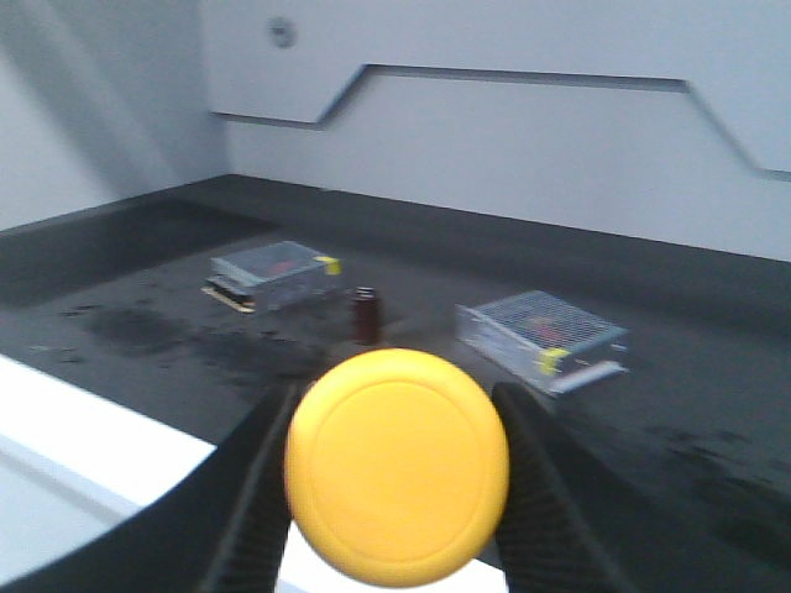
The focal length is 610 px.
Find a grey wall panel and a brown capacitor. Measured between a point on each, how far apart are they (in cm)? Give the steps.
Grey wall panel: pixel (494, 137), depth ≈ 101.5 cm
Brown capacitor: pixel (365, 315), depth ≈ 59.7 cm
Offset in the image plane ≈ 33.2 cm
Depth offset = 101.5 - 59.7 = 41.8 cm
Straight-line distance = √(offset in the image plane² + depth offset²) = √(33.2² + 41.8²) = 53.4 cm
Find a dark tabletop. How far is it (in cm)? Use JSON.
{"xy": [692, 409], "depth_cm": 52.0}
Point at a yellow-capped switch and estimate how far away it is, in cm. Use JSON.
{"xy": [396, 465], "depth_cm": 9.6}
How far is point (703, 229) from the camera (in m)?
0.916
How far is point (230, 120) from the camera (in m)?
1.269
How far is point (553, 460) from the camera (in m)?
0.088
